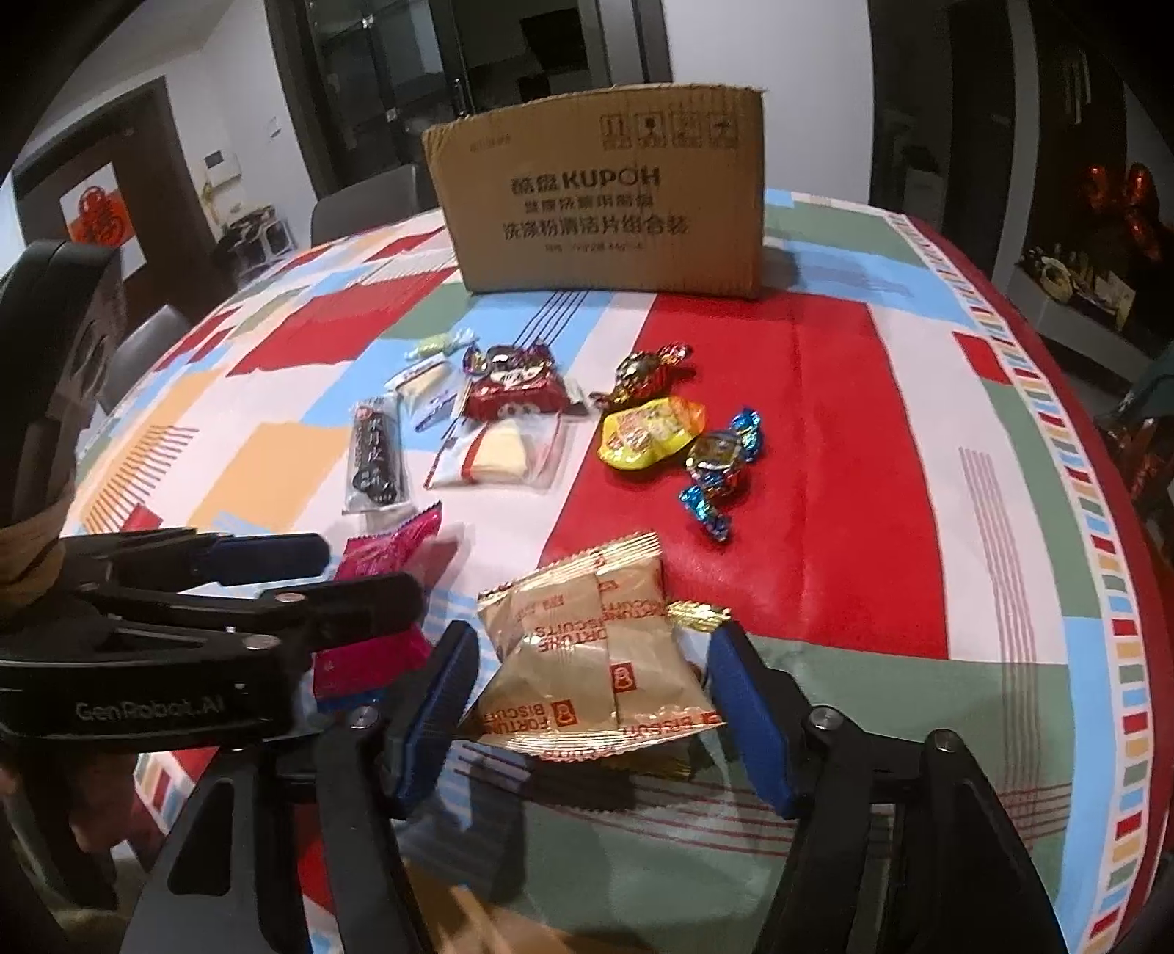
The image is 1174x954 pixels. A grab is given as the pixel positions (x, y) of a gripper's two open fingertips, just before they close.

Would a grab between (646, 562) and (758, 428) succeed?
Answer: No

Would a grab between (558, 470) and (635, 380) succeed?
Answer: No

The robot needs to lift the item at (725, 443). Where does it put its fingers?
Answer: [[641, 524], [714, 414]]

